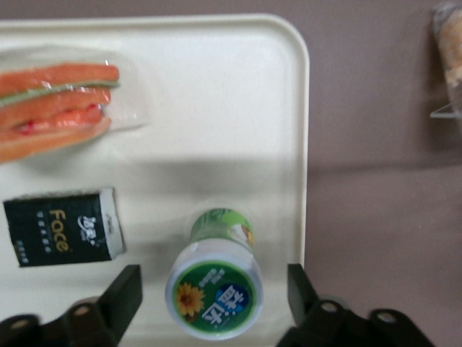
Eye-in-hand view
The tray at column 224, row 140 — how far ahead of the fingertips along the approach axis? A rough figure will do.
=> 0.07 m
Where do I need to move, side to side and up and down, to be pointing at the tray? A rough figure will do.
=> 0.00 m to the right and 0.07 m up
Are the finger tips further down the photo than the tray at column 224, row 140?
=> yes
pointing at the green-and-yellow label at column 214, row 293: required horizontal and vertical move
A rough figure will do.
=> 0.00 m to the left and 0.01 m down
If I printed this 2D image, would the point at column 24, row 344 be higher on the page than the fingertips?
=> no
